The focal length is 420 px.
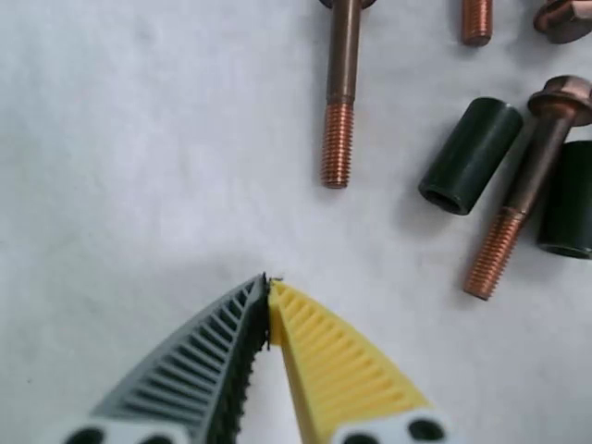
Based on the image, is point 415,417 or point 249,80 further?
point 249,80

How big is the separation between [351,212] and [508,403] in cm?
7.9

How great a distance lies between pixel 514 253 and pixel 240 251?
92 millimetres

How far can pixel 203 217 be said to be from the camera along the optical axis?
14.6 cm

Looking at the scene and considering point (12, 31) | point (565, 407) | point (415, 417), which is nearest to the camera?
point (415, 417)

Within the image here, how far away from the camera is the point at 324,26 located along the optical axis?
153 millimetres

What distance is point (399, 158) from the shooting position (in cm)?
14.5

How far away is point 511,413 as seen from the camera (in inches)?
5.22

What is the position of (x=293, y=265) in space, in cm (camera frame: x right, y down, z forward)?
(-0.1, 1.5, 14.2)

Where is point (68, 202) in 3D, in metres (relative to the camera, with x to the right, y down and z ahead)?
(-0.081, -0.007, 0.149)

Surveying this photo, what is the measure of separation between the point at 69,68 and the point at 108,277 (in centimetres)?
7.9

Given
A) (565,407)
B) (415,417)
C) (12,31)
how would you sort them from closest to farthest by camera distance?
(415,417) < (565,407) < (12,31)

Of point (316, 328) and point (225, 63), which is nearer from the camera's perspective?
point (316, 328)

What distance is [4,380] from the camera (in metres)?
0.141

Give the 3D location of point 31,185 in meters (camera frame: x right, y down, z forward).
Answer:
(-0.095, -0.013, 0.150)

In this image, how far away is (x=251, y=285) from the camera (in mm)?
122

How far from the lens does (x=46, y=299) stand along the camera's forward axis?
144 mm

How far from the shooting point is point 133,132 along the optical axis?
151mm

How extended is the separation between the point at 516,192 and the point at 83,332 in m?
0.150

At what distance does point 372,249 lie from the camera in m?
0.142

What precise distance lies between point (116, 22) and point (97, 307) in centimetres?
10.5

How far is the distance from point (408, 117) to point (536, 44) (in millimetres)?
52

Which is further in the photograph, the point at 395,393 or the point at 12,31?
the point at 12,31
